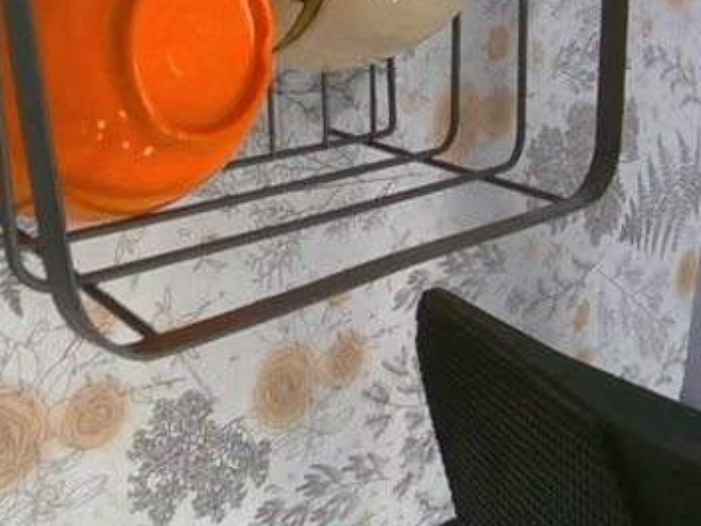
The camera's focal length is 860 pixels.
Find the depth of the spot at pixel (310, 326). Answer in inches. 16.2 in.
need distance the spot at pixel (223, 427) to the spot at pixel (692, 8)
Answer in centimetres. 50.4 cm.
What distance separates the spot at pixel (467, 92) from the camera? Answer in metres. 0.477 m.
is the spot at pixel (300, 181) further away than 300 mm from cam Yes.
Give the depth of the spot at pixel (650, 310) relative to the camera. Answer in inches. 28.2 in.
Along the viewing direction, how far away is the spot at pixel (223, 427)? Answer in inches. 14.9 in.
